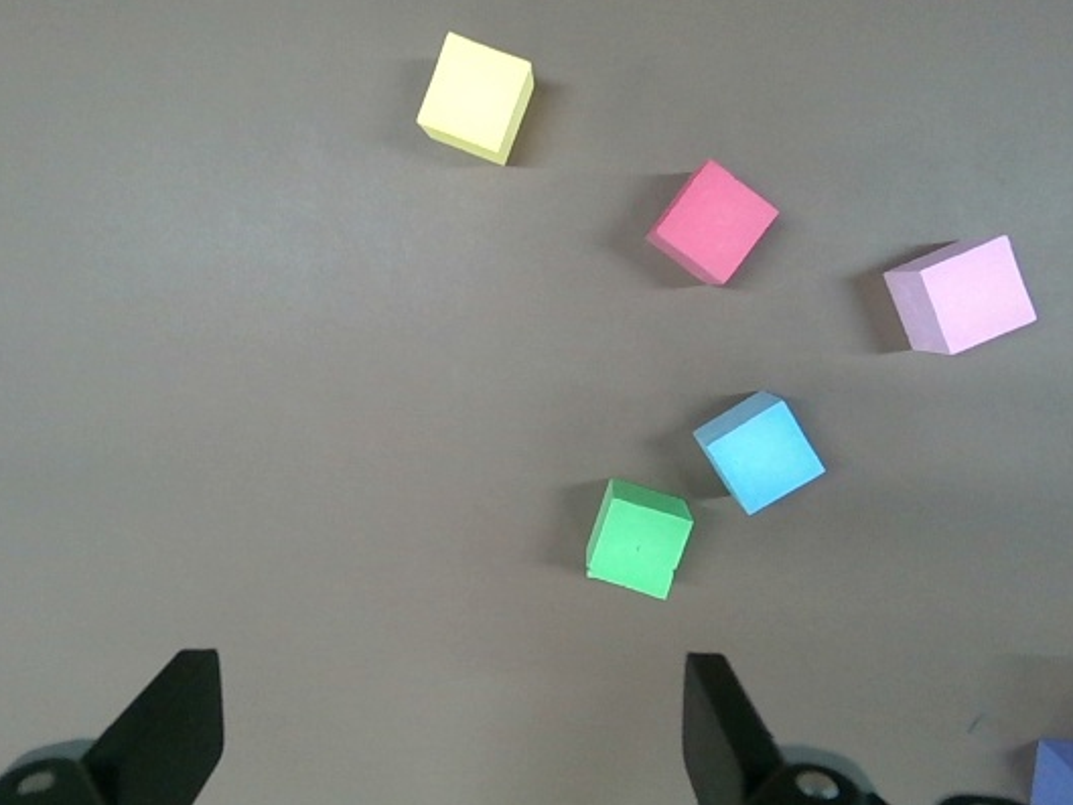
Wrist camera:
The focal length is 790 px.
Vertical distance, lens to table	60.8 centimetres
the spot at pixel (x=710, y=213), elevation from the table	6.0 centimetres
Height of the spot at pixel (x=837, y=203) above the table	0.0 centimetres
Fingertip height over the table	45.5 centimetres
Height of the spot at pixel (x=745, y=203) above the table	5.9 centimetres
